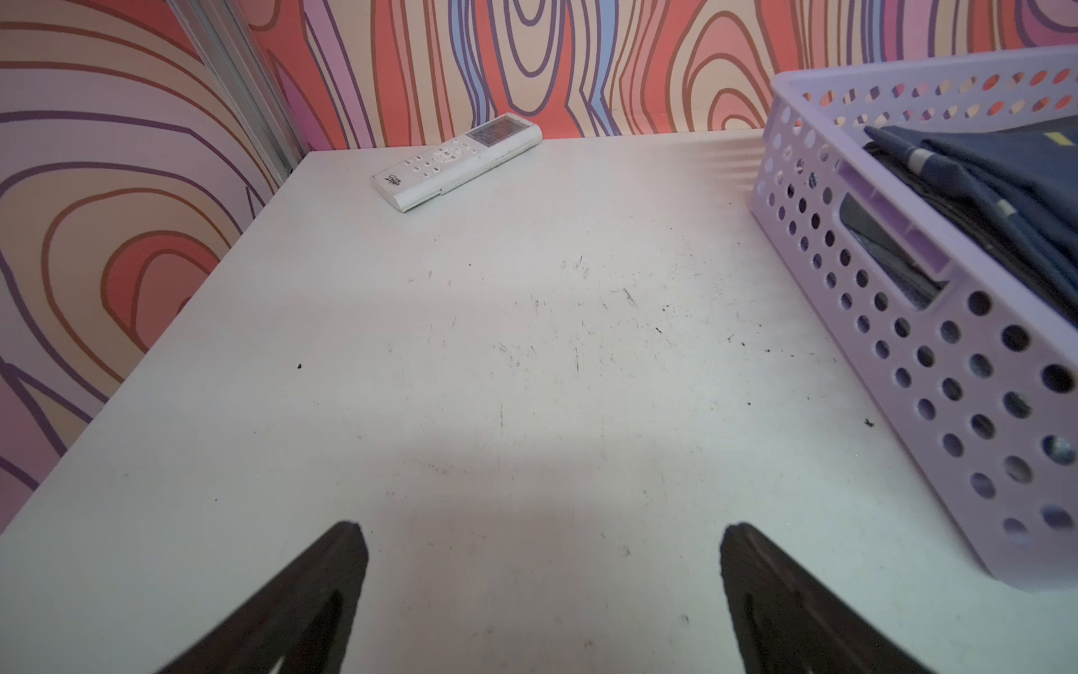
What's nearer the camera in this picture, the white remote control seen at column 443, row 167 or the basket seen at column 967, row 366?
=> basket
